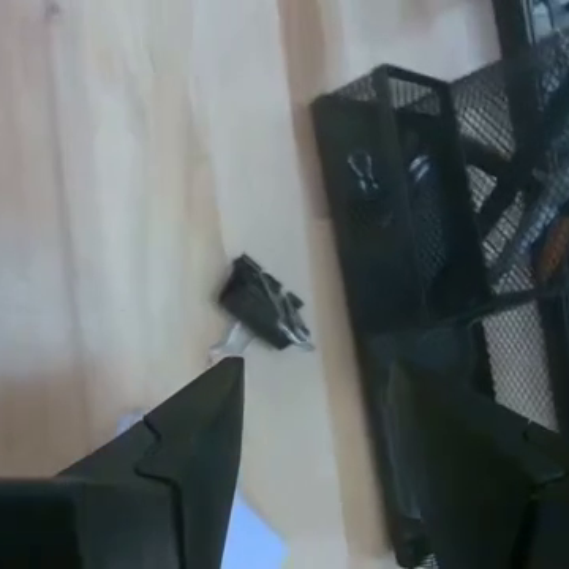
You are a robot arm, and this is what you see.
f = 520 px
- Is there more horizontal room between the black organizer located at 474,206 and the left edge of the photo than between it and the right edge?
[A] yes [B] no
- [A] yes
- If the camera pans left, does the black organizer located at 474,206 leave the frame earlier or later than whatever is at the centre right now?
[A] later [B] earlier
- [B] earlier
